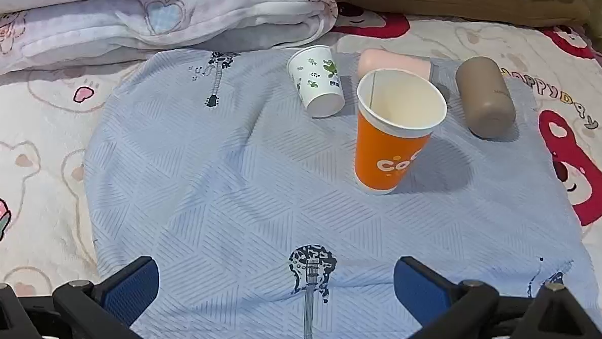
[request] Explaining to a person looking back at the camera: is the small white paper cup located at (317, 86) on their right or left relative to the taupe tumbler located at (485, 97)?
[reply] right
[request] Measuring how far the taupe tumbler located at (485, 97) is from the small white paper cup located at (317, 86), with the tape's end hooked on the small white paper cup located at (317, 86), which way does the tape run across the photo: right or left?
[reply] right
